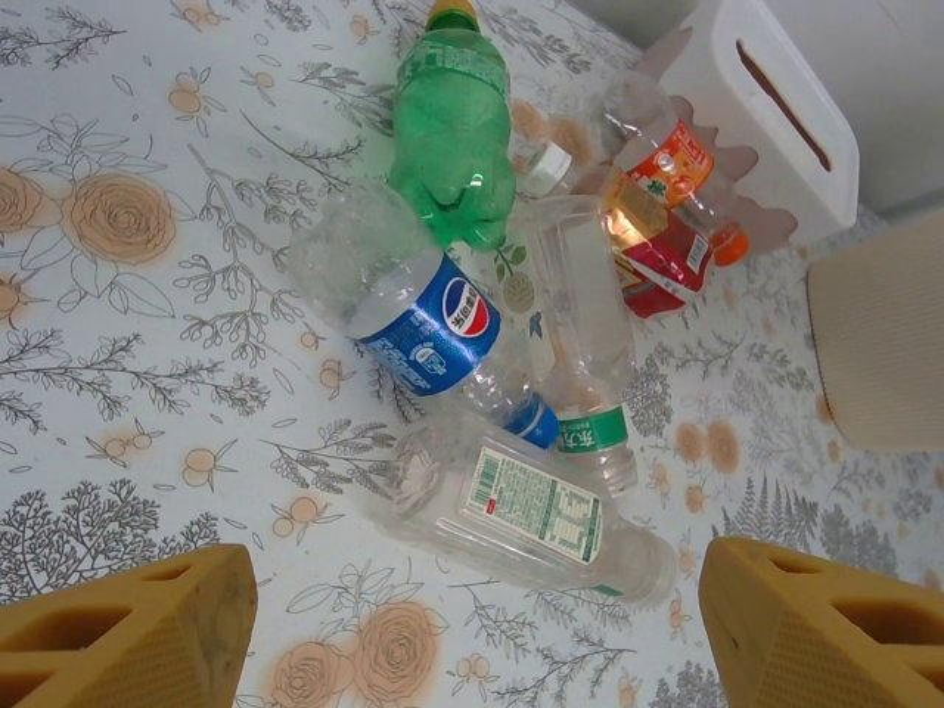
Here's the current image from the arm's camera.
Question: The blue label at column 421, row 317 stays put; if you carried the white tissue box at column 767, row 111 there, would you move it right or left across the image?
Answer: left

Question: Look at the blue label at column 421, row 317. Is the white tissue box at column 767, row 111 closer to the camera than that, or farther?
Answer: farther

Question: To head to the blue label at column 421, row 317, should the white tissue box at column 767, row 111 move down or up in the image?
Answer: down

